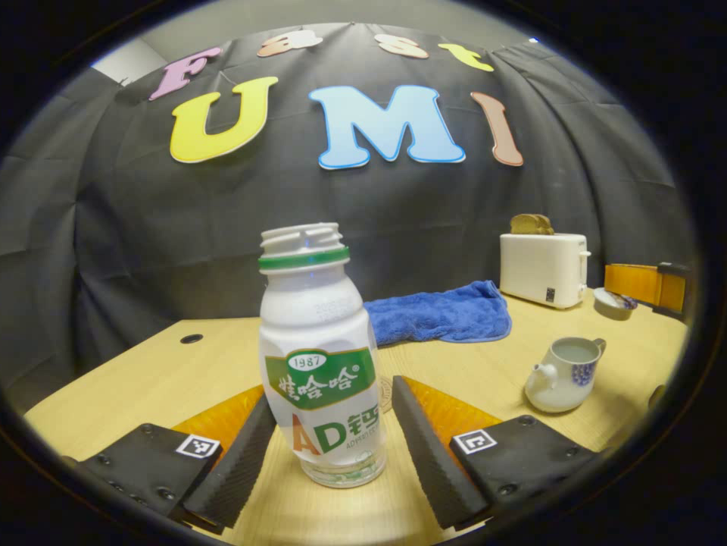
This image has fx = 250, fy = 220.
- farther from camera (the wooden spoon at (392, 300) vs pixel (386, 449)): Wooden spoon not found
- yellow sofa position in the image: No yellow sofa in this image
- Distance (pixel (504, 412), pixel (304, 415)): 20.7cm
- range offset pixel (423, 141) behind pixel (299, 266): 38.6cm
